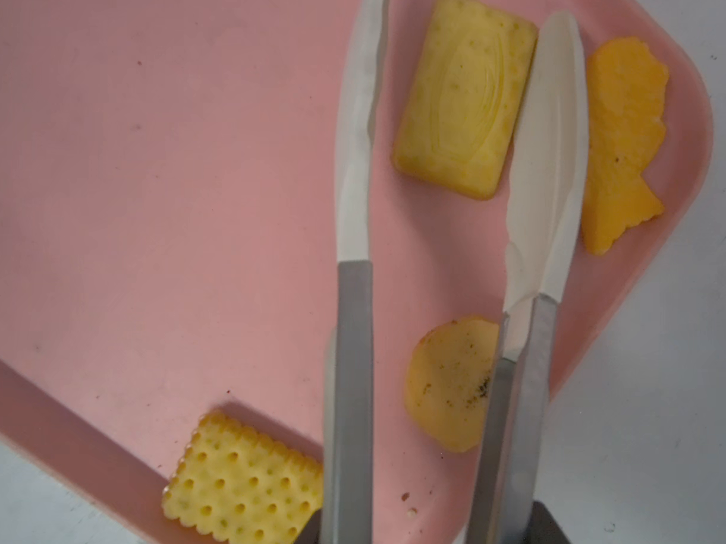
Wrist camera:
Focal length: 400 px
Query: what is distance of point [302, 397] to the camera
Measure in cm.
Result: Estimated at 13.6 centimetres.
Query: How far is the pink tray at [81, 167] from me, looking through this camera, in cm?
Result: Estimated at 13.8 centimetres.
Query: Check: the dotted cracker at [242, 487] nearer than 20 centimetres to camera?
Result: yes
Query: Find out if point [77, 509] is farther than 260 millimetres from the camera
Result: no
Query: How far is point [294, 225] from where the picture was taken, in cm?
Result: The depth is 14.0 centimetres.
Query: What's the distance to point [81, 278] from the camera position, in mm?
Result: Approximately 136 millimetres.
